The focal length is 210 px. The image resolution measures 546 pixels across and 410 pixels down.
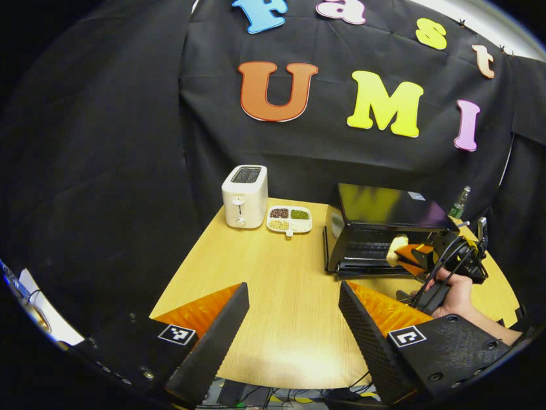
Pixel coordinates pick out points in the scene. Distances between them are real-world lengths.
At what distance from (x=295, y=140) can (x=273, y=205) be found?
29.8cm

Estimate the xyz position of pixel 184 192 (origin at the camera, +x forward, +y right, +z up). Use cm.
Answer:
(81.4, -37.6, 5.6)

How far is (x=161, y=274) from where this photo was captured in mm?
764

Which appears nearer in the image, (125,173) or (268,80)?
(125,173)

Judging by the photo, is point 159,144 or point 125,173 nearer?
point 125,173

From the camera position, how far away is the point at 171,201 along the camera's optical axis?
757 millimetres

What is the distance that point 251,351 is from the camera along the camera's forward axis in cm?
28.5

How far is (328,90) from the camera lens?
0.659 m

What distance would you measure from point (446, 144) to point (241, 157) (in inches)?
35.81

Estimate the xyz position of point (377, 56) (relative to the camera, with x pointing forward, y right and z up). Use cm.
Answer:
(54.4, 39.3, 68.4)

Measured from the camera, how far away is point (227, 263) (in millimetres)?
489

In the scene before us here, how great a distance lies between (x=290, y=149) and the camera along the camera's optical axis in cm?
78.2

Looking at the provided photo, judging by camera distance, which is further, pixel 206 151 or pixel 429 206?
pixel 206 151

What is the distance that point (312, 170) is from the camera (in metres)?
0.810

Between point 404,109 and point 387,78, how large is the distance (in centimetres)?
16.6

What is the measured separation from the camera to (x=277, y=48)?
22.89 inches

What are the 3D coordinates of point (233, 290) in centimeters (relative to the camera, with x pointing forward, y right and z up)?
(13.4, -2.9, -6.8)

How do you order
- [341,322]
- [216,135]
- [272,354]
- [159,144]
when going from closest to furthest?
[272,354] → [341,322] → [159,144] → [216,135]

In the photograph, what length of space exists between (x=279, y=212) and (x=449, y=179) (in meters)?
0.832

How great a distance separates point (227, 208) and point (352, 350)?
0.516 metres

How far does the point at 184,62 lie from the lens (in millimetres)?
546

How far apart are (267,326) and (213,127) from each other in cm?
74.0

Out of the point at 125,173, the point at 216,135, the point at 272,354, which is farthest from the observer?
the point at 216,135
